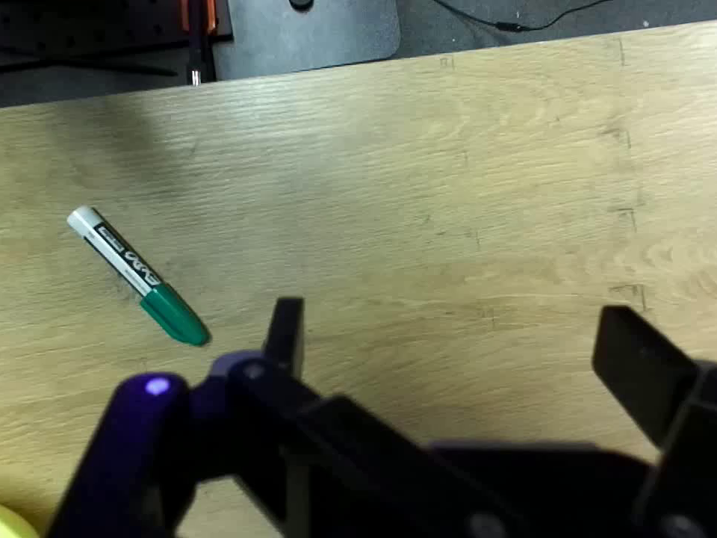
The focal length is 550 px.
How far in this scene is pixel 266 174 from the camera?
401 mm

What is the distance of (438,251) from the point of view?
0.420 metres

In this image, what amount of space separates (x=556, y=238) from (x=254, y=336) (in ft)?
0.798

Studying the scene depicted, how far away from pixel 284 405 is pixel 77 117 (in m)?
0.367

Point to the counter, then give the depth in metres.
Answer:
(415, 187), 0.414 metres

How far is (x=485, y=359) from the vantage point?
1.412 ft

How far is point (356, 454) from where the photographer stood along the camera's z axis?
8.4cm

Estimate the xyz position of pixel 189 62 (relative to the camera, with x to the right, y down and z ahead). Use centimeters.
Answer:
(-15.3, -18.6, 48.9)

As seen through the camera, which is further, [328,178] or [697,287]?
[697,287]

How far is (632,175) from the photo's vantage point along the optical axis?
431mm

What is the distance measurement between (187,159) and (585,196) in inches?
11.87

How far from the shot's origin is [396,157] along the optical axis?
411mm

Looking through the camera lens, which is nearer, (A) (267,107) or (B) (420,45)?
(A) (267,107)

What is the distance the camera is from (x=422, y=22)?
0.534 metres

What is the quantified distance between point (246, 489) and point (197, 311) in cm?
30.6

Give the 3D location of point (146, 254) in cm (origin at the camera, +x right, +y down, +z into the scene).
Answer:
(-15.6, -1.1, 39.6)

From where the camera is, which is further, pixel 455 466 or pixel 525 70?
pixel 525 70

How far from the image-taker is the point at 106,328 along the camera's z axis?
0.397 m

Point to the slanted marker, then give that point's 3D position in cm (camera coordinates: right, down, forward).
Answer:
(140, 276), at (-15.3, 0.5, 37.8)
